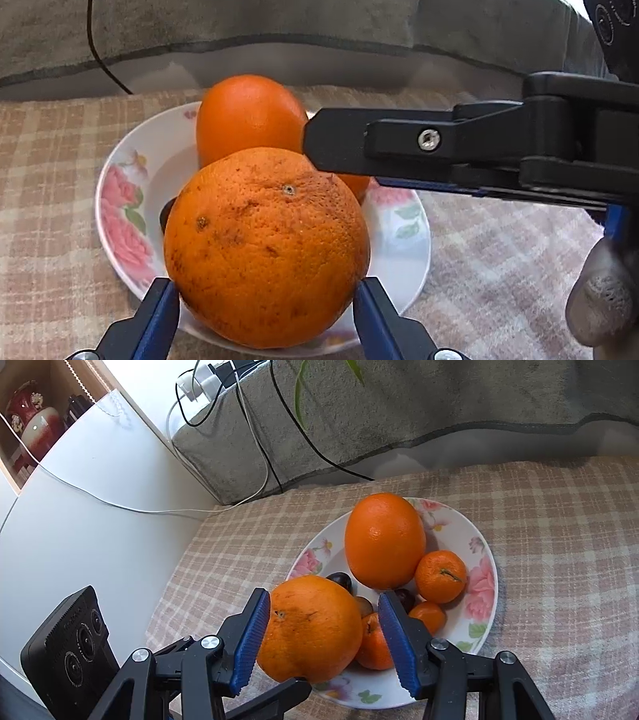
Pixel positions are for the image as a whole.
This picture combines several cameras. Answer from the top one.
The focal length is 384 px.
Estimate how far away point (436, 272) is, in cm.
22.1
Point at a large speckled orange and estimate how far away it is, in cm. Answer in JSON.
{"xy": [268, 246], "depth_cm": 10.6}
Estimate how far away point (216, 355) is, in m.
0.160
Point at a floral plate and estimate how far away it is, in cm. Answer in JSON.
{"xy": [125, 208], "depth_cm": 18.0}
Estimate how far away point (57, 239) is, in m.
0.186
